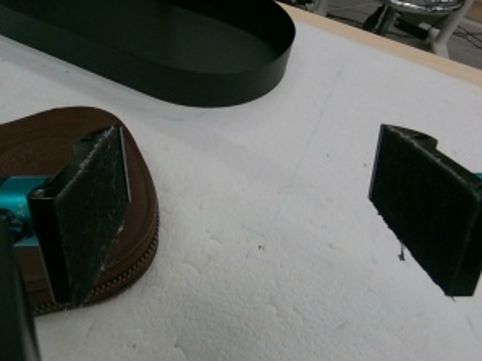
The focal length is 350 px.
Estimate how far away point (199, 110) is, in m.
0.251
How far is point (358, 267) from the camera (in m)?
0.185
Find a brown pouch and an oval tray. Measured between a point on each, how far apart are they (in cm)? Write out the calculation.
Brown pouch: at (18, 148), depth ~ 17.6 cm
Oval tray: at (177, 33), depth ~ 31.7 cm
Gap in the image plane ~ 12.7 cm
Depth gap = 31.7 - 17.6 = 14.1 cm
Straight-line distance = sqrt(gap in the image plane**2 + depth gap**2) = sqrt(12.7**2 + 14.1**2) = 19.0 cm
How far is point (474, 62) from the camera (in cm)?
166.9
